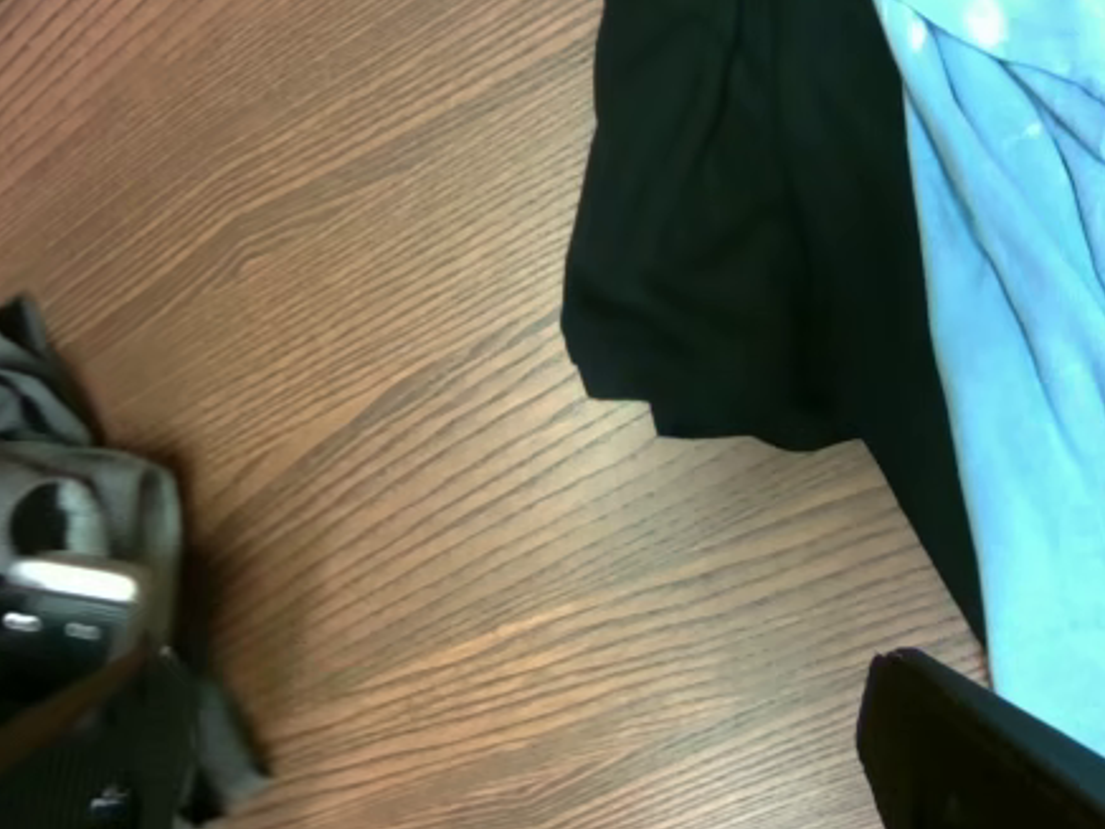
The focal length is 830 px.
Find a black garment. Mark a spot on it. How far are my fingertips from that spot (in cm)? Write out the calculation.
Where the fingertips would meet: at (523, 691), depth ≈ 9.5 cm
Black garment: at (743, 318), depth ≈ 30.9 cm
Forward = object depth − fingertip depth = 30.9 − 9.5 = 21.4 cm
Right of the fingertips ≈ 8.2 cm
Down from the fingertips ≈ -6.1 cm
Distance = √(forward² + right² + down²) = √(21.4² + 8.2² + (-6.1)²) = 23.7 cm
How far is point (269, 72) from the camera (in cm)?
36.5
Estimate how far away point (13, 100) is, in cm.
40.1
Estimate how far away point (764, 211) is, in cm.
30.5
